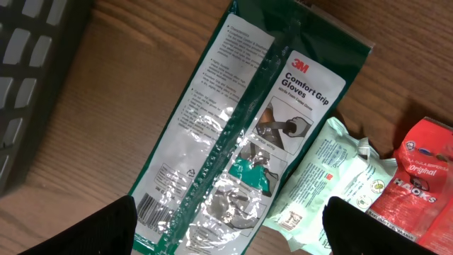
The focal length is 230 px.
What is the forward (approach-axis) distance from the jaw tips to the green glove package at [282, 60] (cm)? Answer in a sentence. The forward offset of the green glove package at [282, 60] from the gripper's fingertips along the approach axis is 14.6 cm.
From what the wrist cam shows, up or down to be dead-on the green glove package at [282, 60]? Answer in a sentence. Per the wrist feed, pointing the jaws at the green glove package at [282, 60] needs a move up.
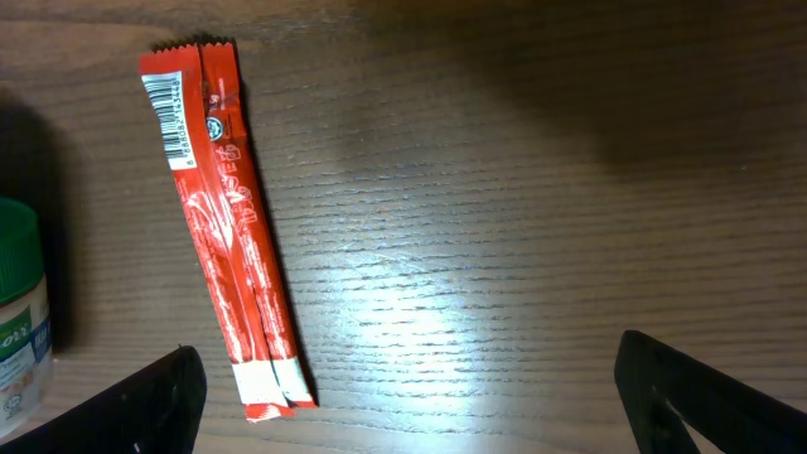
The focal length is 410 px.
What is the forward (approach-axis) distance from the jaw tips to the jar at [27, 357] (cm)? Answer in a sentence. The forward offset of the jar at [27, 357] from the gripper's fingertips along the approach axis is 5.0 cm.
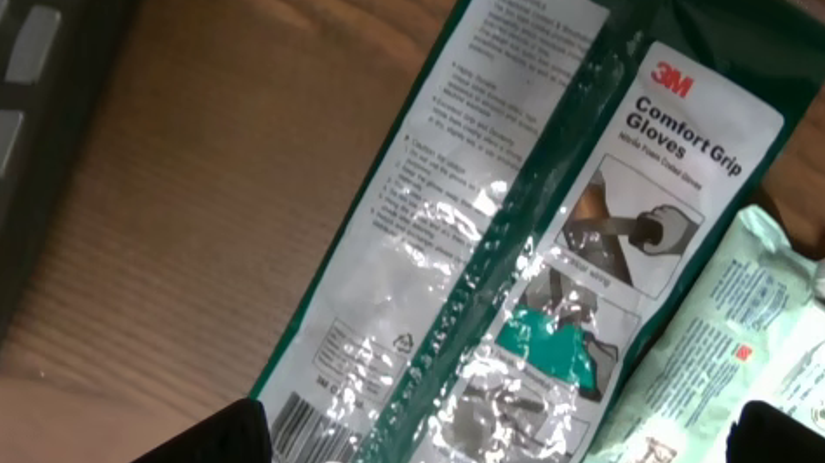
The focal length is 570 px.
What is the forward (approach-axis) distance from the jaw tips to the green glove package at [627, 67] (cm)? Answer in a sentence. The forward offset of the green glove package at [627, 67] from the gripper's fingertips along the approach axis is 14.6 cm.
